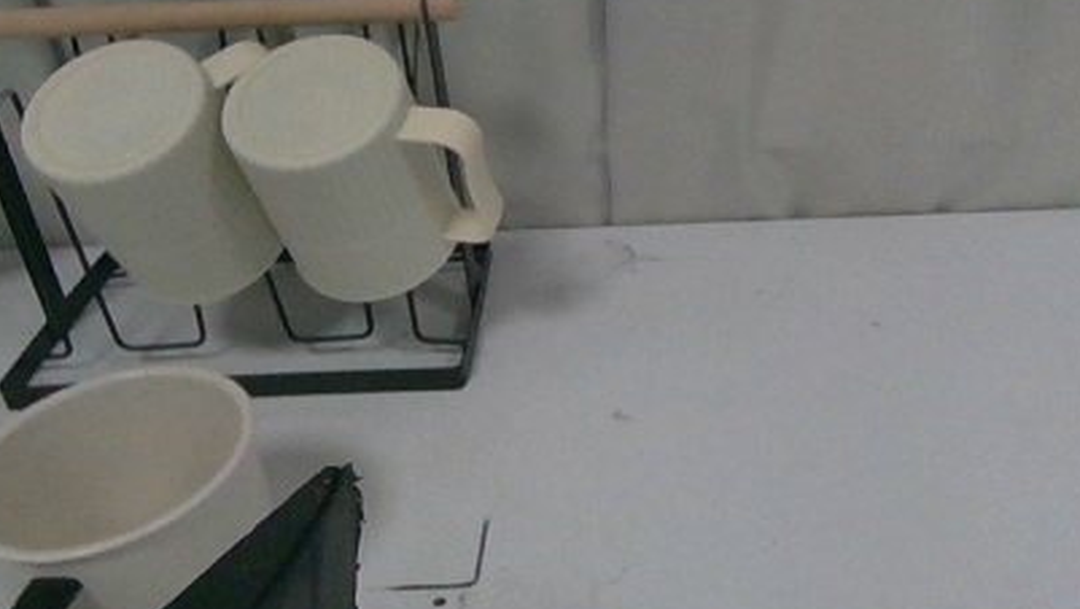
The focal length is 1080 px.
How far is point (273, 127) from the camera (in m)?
0.424
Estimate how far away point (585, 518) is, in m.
0.447
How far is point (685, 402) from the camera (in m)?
0.509
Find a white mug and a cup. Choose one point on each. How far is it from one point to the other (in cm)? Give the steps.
White mug: pixel (117, 486), depth ≈ 40.3 cm
Cup: pixel (338, 152), depth ≈ 41.5 cm
Gap across the image ≈ 15.0 cm
Depth gap = 41.5 − 40.3 = 1.2 cm
Straight-line distance = √(gap across the image² + depth gap²) = √(15.0² + 1.2²) = 15.0 cm
